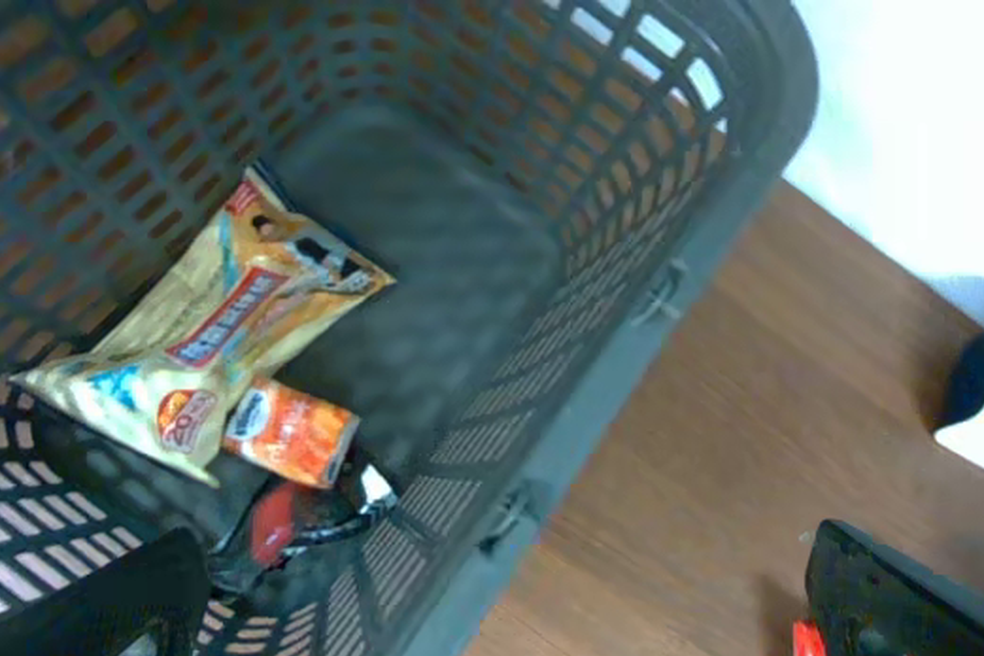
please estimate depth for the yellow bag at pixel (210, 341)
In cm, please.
37.8 centimeters.
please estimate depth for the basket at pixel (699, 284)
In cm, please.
23.4 centimeters.
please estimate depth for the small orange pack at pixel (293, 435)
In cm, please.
37.3 centimeters.
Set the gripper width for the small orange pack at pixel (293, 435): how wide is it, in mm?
My estimate is 50 millimeters.
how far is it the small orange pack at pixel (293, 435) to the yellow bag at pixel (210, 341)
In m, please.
About 0.079 meters, straight-line.
